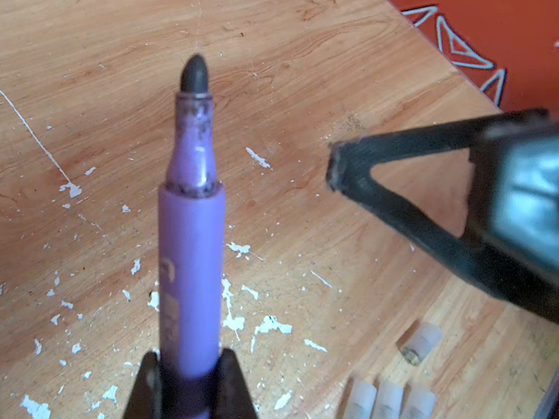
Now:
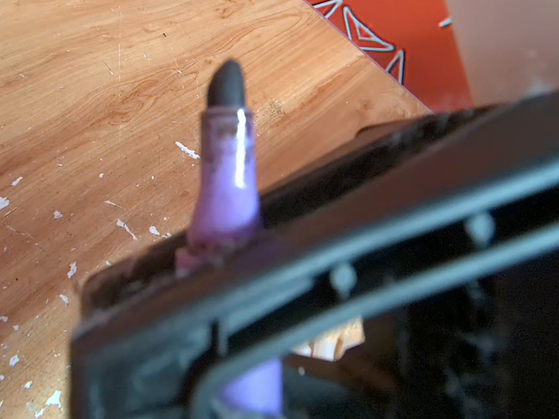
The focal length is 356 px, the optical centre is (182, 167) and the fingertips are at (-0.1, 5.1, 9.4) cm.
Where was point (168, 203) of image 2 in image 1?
[234, 210]
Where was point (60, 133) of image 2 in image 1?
[133, 127]
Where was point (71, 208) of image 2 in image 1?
[139, 204]
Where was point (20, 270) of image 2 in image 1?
[88, 260]
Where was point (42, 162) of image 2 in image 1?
[115, 155]
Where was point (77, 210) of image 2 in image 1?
[144, 207]
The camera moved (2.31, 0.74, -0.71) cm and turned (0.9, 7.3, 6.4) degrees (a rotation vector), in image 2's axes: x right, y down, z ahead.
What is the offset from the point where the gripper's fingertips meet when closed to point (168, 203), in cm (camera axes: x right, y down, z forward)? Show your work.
Same point in image 1: (234, 210)
Lens distortion: small
Without the rotation = (234, 210) rotated by (-0.9, -7.3, -6.4) degrees = (193, 212)
Parallax in x = 193 − 168 = 25 px
Pixels from centre = 193 − 182 = 11 px
Depth = (focal length × move right − pixels from centre × move ahead) ÷ parallax = (356 × 2.31 − 11 × (-0.71)) ÷ 25 = (822.36 − (-7.81)) ÷ 25 = 830.17 ÷ 25 = 33.2 cm
Right of the camera ≈ -1.3 cm
Down from the camera ≈ 3.1 cm
Offset = (right, down, depth) − fingertips = (-1.3, 3.1, 33.2) − (-0.1, 5.1, 9.4) = (-1.2, -2.0, 23.8) cm
Between the fingers? no
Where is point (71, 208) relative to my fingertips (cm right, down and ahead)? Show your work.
Same point in image 1: (139, 204)
Lens distortion: small
Without the rotation = (139, 204) rotated by (-0.9, -7.3, -6.4) degrees = (97, 218)
Parallax in x = 97 − 71 = 26 px
Pixels from centre = 97 − 182 = -85 px
Depth = (focal length × move right − pixels from centre × move ahead) ÷ parallax = (356 × 2.31 − (-85) × (-0.71)) ÷ 26 = (822.36 − 60.35) ÷ 26 = 762.01 ÷ 26 = 29.3 cm
Right of the camera ≈ -9.2 cm
Down from the camera ≈ 3.2 cm
Offset = (right, down, depth) − fingertips = (-9.2, 3.2, 29.3) − (-0.1, 5.1, 9.4) = (-9.1, -1.9, 19.9) cm
Between the fingers? no
